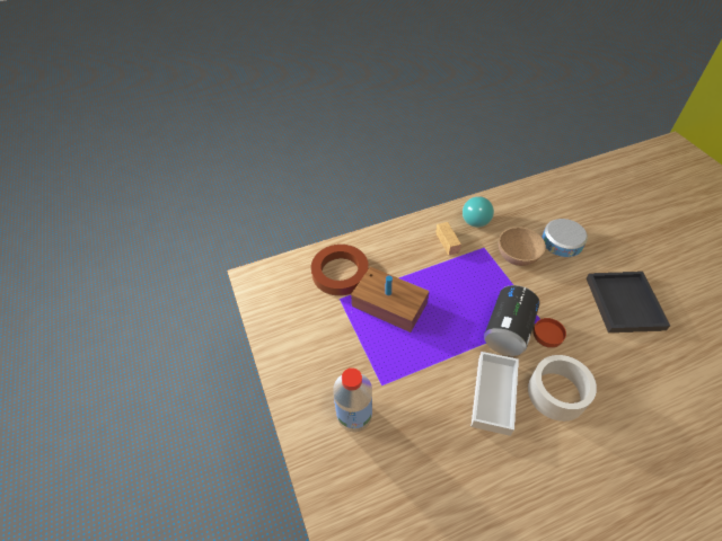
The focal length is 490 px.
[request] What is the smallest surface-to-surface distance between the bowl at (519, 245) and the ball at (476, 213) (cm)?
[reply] 4.1
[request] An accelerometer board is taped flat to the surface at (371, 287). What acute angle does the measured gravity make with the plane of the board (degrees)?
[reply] 90
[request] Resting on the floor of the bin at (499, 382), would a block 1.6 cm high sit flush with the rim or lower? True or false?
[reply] True.
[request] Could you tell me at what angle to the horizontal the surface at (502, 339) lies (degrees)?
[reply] 90
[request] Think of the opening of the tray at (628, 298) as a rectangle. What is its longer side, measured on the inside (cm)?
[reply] 11.4
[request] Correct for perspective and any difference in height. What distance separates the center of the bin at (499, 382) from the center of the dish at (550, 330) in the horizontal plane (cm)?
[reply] 16.7
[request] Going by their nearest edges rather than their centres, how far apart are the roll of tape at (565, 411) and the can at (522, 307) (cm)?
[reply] 3.2
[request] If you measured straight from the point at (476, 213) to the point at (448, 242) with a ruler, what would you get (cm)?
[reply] 9.0
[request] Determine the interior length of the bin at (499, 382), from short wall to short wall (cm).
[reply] 12.0
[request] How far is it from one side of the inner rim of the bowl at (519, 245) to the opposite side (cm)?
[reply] 8.7
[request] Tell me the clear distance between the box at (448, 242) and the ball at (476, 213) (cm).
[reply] 3.7
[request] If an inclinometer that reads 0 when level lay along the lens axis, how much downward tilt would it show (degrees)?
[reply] 51
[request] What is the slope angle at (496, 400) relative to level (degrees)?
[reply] 0
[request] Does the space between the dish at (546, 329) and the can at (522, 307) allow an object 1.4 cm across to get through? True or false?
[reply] False.
